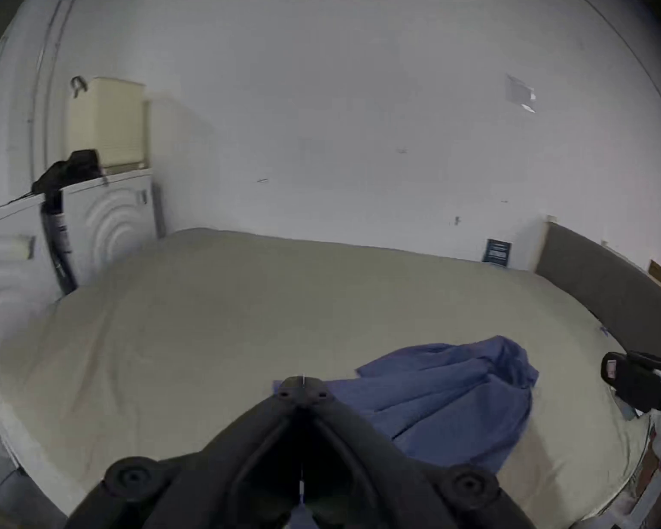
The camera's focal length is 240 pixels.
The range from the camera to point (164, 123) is 97 centimetres.
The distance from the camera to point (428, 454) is 26 centimetres.
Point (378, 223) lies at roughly 115 centimetres from the camera.
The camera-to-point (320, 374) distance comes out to 40 centimetres.
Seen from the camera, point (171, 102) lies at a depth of 92 centimetres.
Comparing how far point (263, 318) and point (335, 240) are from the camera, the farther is point (335, 240).
